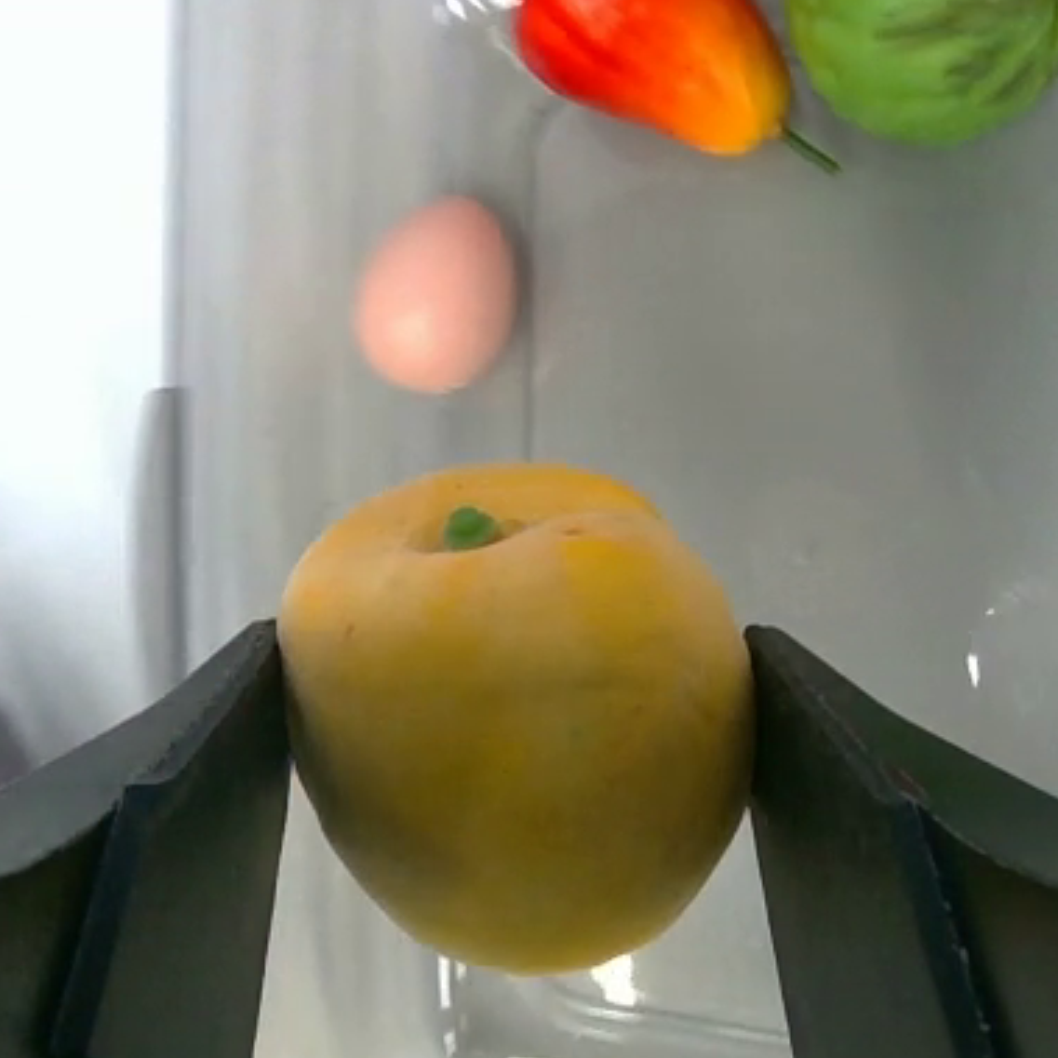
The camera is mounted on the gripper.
- Flicking between left and right images of a stereo camera here, which would appear to jump more: the yellow fruit at (517, 707) or the red fruit at (649, 15)? Return JSON.
- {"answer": "the yellow fruit"}
- Which piece, left or right, would the red fruit at (649, 15) land in if the picture were sliced top to bottom at a point between the red fruit at (649, 15) and the pink egg at (442, 291)? Return JSON.
- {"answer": "right"}
- Looking from the camera, where would a wedge on the red fruit at (649, 15) stop it from drifting sideways into the pink egg at (442, 291), left or right? Return JSON.
- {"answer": "left"}
- Is the bin at (886, 470) neither left of the centre nor in the exact middle of the photo? Return JSON.
- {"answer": "yes"}
